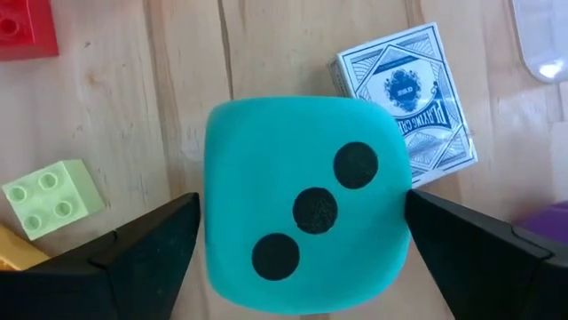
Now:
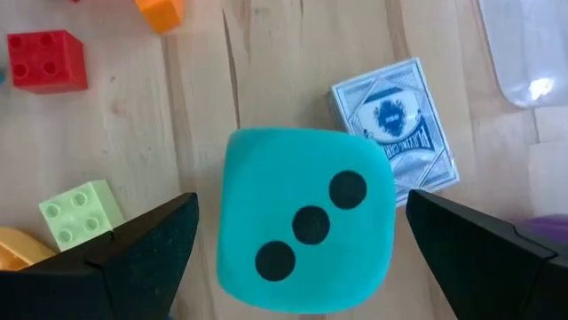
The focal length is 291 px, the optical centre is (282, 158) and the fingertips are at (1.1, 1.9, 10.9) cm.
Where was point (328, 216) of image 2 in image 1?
[335, 199]
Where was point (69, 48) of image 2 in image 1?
[31, 5]
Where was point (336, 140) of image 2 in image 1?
[341, 107]
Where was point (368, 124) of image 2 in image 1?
[378, 97]
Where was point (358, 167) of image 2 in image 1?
[367, 138]
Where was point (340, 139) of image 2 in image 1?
[345, 106]
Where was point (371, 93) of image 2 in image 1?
[381, 62]
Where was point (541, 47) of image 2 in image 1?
out of view
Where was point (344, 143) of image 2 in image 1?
[351, 110]
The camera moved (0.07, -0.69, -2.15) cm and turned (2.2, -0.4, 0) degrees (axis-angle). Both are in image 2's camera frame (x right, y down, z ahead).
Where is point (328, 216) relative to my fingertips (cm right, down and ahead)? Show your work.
In image 1: (335, 199)
Lens distortion: small
Corrected for the turn = (335, 199) rotated by (-2.2, 0.4, 0) degrees = (337, 211)
Disparity in x = 337 - 328 = 9 px, too small to triangulate
Depth by eye: about 11.5 cm
Right of the camera = (x - centre x) * depth / focal length = (328 - 282) * 11.5 / 291 = 1.8 cm
Down from the camera = (y - centre y) * depth / focal length = (216 - 158) * 11.5 / 291 = 2.3 cm
Offset = (right, down, depth) - fingertips = (1.8, 2.3, 11.5) - (1.1, 1.9, 10.9) = (0.7, 0.4, 0.6) cm
Would closing now pinch that exact spot? yes
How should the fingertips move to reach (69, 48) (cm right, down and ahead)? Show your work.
In image 1: (31, 5)
Lens distortion: small
Corrected for the turn = (31, 5) rotated by (-2.2, 0.4, 0) degrees = (39, 20)
Disparity in x = 39 - 69 = -30 px
Pixels from centre = 39 - 282 = -243 px
Depth = (focal length * move right - pixels from centre * move ahead) / disparity = (291 * 0.07 - (-243) * (-2.15)) / (-30) = (20.37 - 522.45) / (-30) = -502.08 / (-30) = 16.7 cm
Right of the camera: about -12.4 cm
Down from the camera: about -6.4 cm
Offset = (right, down, depth) - fingertips = (-12.4, -6.4, 16.7) - (1.1, 1.9, 10.9) = (-13.5, -8.3, 5.8) cm
Would closing now pinch that exact spot? no
